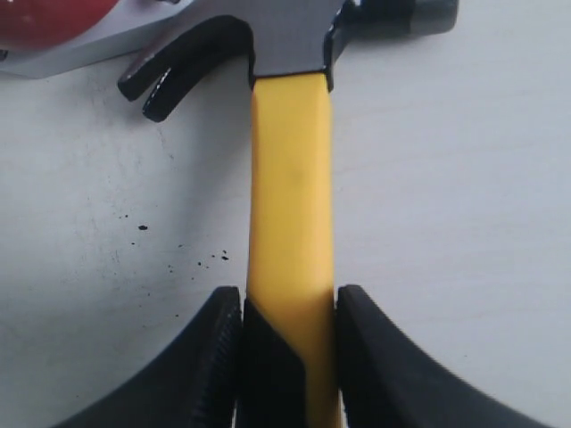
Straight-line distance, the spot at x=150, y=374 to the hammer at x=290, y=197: 1.9 inches.
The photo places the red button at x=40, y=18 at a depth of 5.1 inches.
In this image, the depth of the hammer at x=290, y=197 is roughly 4.2 inches.
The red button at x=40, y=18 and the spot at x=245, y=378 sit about 4.6 inches from each other.
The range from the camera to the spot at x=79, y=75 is 7.0 inches.
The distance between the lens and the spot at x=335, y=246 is 6.4 inches.
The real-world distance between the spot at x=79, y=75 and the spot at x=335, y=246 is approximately 4.8 inches.
